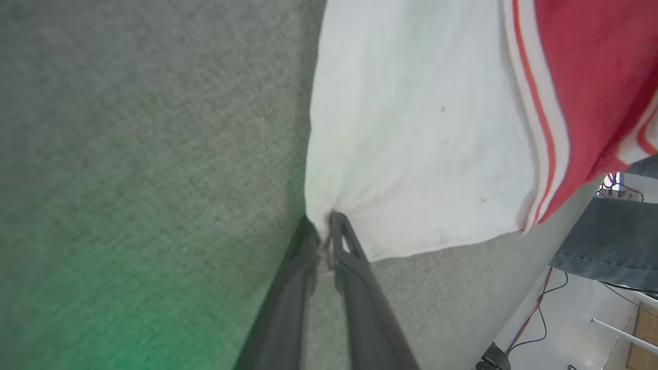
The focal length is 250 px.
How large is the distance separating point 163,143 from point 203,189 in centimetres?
1.5

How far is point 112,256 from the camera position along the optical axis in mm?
63

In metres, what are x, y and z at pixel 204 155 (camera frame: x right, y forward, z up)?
(-0.032, 0.067, 0.006)

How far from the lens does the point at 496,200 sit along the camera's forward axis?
147mm

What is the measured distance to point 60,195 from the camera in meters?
0.054

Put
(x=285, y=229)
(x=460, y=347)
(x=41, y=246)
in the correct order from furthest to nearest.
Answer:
(x=460, y=347)
(x=285, y=229)
(x=41, y=246)

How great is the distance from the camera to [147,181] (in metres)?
0.062

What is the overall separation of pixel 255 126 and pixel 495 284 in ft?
0.622

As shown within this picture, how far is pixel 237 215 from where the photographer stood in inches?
2.94

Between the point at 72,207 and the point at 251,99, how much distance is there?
0.049 m

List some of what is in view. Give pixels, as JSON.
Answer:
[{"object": "white sleeve", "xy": [412, 128]}]

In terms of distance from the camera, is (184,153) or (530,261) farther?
(530,261)

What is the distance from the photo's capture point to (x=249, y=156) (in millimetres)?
72

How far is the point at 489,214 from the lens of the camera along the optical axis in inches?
5.65

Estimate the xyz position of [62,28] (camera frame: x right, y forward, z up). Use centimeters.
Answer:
(-5.4, 4.9, 3.1)

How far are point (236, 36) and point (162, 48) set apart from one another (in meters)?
0.017

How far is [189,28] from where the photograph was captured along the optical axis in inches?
2.30

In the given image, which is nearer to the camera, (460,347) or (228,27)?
(228,27)
